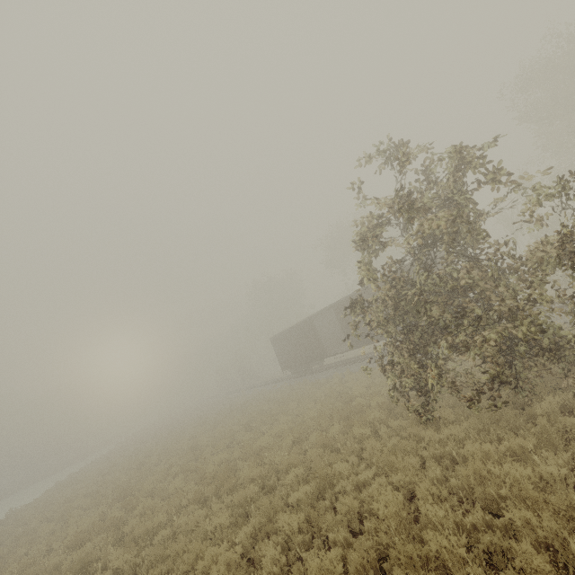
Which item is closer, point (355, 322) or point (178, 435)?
point (355, 322)

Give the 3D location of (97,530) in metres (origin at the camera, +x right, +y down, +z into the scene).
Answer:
(-6.83, 8.73, 10.33)

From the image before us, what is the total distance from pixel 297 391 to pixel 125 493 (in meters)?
11.4

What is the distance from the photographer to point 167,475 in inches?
535

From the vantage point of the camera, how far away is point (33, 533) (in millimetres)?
13430

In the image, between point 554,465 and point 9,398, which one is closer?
point 554,465

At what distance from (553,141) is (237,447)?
30.5 meters

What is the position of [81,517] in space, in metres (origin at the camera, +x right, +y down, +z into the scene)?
(-9.47, 10.55, 13.21)

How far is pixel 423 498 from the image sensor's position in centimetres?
504

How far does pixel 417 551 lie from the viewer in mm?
3986

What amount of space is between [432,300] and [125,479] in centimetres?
1968

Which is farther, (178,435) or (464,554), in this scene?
(178,435)

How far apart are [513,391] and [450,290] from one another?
3.38 m

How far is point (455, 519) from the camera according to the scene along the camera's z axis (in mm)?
4562

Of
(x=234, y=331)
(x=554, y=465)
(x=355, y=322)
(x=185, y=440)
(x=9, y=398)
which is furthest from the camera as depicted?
(x=234, y=331)

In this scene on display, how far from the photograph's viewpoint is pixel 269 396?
25.4 meters

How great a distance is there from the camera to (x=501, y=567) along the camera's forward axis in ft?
12.6

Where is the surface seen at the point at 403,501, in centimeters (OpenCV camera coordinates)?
(224, 413, 554)

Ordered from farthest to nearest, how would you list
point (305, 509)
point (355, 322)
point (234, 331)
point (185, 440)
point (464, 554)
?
point (234, 331) > point (185, 440) > point (355, 322) > point (305, 509) > point (464, 554)
